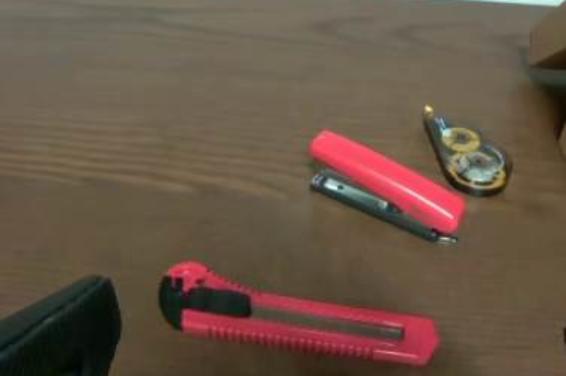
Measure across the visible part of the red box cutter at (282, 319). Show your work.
Real size ≈ 14.1 cm
Edge pixels: (159, 290), (430, 355)
Apparent size = √((430 − 159)² + (355 − 290)²) = 279 px
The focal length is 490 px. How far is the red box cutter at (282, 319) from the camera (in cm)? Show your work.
Distance from the camera = focal length × real size ÷ apparent size = 490 × 14.1 ÷ 279 = 24.8 cm
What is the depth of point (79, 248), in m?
0.285
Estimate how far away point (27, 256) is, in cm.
27.8
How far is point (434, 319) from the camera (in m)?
0.262
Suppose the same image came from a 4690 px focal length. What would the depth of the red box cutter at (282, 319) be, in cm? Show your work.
Distance from the camera = focal length × real size ÷ apparent size = 4690 × 14.1 ÷ 279 = 237.0 cm
